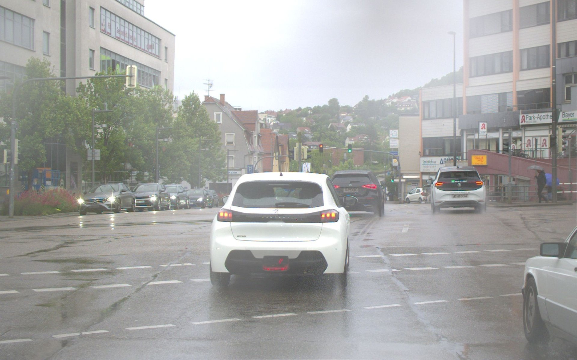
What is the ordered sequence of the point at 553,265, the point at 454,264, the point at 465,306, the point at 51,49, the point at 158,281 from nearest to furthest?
the point at 553,265 → the point at 465,306 → the point at 158,281 → the point at 454,264 → the point at 51,49

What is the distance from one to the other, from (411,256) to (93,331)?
8.89 m

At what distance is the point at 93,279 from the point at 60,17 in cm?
6520

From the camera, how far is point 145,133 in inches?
3134

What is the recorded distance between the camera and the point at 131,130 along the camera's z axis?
7757cm

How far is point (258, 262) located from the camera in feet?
38.5

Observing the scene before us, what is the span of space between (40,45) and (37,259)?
57.8 m

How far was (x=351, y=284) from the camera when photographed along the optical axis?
11.8 m

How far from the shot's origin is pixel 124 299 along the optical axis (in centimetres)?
1179

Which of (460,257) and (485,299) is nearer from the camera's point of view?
(485,299)

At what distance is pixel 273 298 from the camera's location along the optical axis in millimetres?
11856

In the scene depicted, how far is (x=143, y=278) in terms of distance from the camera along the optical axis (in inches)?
549

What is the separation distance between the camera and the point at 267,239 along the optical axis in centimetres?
1184

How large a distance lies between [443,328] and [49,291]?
16.7 ft

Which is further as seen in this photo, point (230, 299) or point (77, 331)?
point (230, 299)

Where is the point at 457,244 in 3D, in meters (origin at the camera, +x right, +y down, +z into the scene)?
(3.33, 1.33, 20.12)

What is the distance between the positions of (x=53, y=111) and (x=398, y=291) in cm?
5034

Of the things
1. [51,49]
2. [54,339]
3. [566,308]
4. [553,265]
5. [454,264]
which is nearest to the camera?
[566,308]

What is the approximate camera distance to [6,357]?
27.1 ft

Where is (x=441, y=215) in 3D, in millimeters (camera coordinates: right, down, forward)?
(4677, 1166, 30994)

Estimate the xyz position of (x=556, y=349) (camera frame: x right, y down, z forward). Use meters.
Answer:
(2.20, 1.41, 8.38)

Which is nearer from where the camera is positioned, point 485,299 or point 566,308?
point 566,308

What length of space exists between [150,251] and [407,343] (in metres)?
9.90
